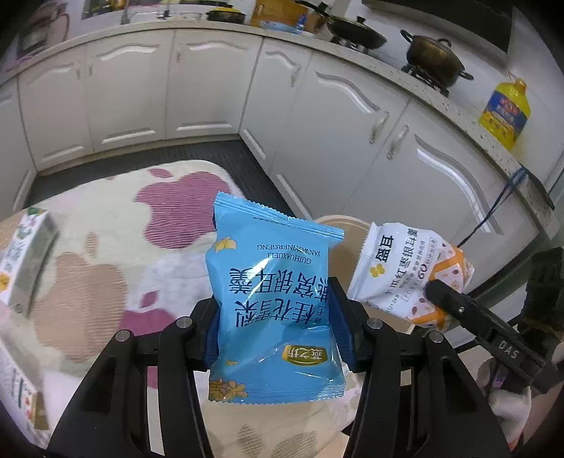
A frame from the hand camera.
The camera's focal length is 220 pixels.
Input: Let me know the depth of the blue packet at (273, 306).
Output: Looks like 3.8 inches.
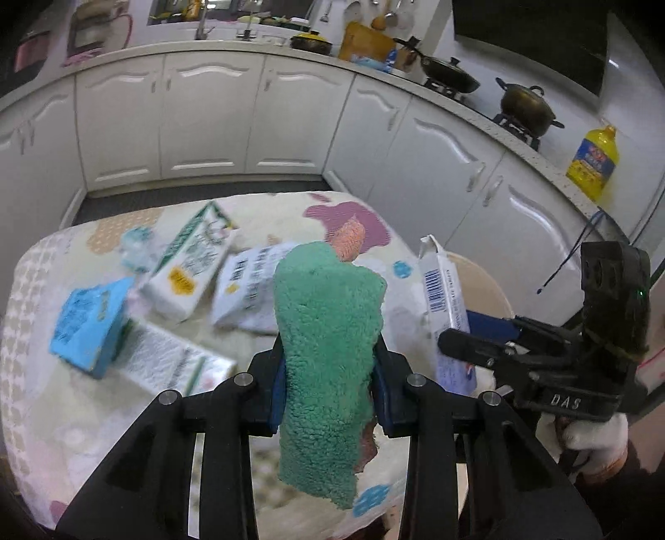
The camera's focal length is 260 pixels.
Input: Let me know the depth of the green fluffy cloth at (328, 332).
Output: Looks like 3.6 inches.
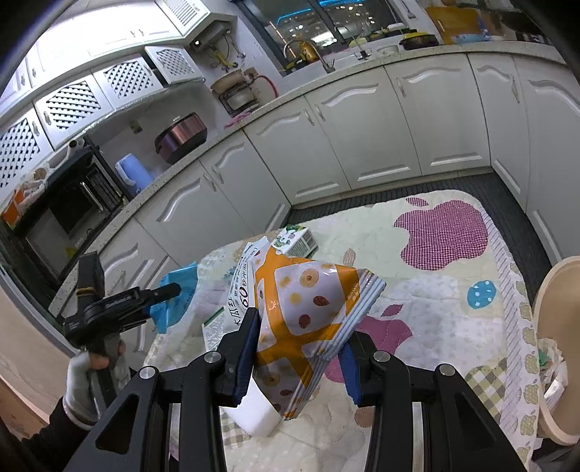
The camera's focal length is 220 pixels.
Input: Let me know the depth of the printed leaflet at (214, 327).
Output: Looks like 11.0 inches.
